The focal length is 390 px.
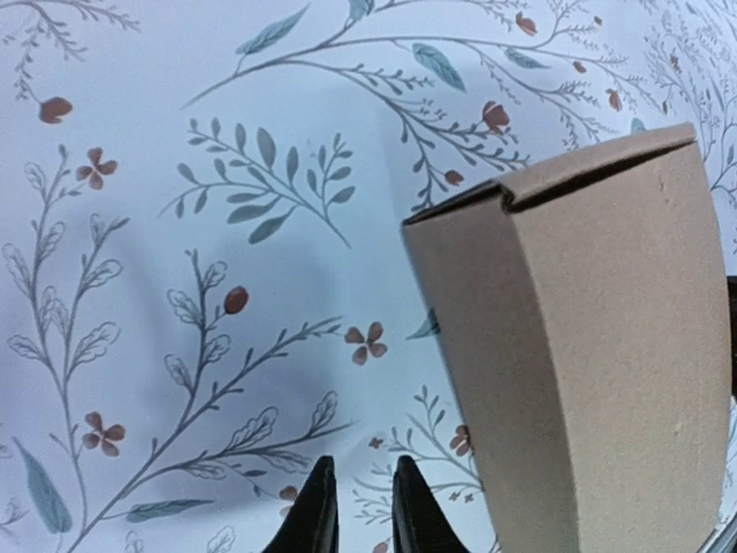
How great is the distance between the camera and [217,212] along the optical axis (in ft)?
0.329

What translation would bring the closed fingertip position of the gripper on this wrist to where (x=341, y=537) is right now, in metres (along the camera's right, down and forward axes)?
(-0.008, 0.034, 0.016)

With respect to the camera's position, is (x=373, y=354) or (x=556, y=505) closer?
(x=556, y=505)

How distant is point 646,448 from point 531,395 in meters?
0.043

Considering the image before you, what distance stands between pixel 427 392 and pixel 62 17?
17.3cm

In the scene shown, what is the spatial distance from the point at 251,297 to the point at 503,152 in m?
0.095

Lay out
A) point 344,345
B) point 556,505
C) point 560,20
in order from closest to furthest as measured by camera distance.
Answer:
point 556,505
point 344,345
point 560,20

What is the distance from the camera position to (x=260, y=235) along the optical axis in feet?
0.340

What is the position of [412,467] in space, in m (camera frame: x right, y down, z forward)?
(0.011, 0.046, 0.084)

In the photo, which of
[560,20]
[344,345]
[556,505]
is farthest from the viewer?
[560,20]

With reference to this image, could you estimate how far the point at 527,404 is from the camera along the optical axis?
80 mm

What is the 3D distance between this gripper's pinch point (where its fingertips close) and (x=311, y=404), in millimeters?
26

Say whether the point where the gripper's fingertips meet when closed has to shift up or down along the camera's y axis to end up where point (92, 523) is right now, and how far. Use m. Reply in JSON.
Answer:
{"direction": "down", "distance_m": 0.027}

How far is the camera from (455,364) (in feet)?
0.369

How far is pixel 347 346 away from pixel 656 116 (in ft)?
0.639

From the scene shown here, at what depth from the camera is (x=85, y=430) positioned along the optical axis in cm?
8.8

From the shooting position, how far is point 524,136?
129 millimetres

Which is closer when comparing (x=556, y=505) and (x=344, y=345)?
(x=556, y=505)

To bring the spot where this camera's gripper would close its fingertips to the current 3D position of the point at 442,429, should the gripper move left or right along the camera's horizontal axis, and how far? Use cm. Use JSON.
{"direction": "right", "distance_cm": 2.5}

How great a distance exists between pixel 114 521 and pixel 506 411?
4.79 inches

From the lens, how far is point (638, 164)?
0.253 ft

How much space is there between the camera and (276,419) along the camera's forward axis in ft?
0.341

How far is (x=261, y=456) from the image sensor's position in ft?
0.336

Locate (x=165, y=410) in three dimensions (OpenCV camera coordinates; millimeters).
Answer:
(-56, 39, 95)

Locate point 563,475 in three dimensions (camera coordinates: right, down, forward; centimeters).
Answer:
(4.6, 4.7, 7.4)

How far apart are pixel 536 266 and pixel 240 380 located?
80 mm

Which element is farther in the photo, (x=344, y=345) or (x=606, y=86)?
(x=606, y=86)
